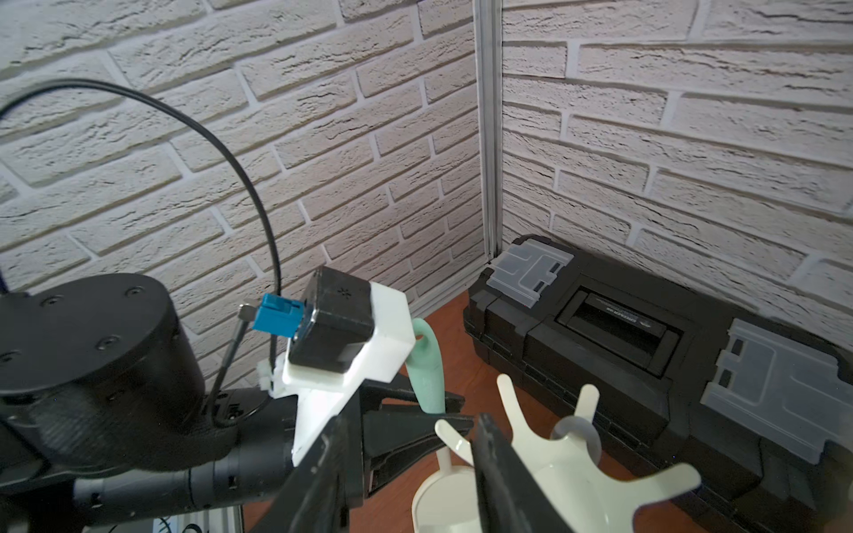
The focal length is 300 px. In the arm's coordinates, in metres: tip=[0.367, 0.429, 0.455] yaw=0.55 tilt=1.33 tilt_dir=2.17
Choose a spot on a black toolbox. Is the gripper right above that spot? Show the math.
Black toolbox: pixel (647, 345)
Spot straight below the gripper: below the picture
Error right in the picture ≈ 0.245 m
Error up in the picture ≈ 0.180 m
Picture right, in the arm's axes = (cos(yaw), sin(yaw)) = (cos(0.55), sin(0.55)) = (0.853, 0.523)
Picture up, in the arm's axes = (-sin(yaw), cos(yaw)) = (-0.523, 0.853)
Move = error right * picture right + error up * picture up = 0.245 * (0.853, 0.523) + 0.180 * (-0.523, 0.853) = (0.115, 0.282) m
New position = tip + move = (0.367, 0.429) + (0.115, 0.282) = (0.482, 0.711) m
Length of the move = sqrt(0.115^2 + 0.282^2) = 0.305 m
Lined up (within 0.02 m)? 0.305 >= 0.02, so no
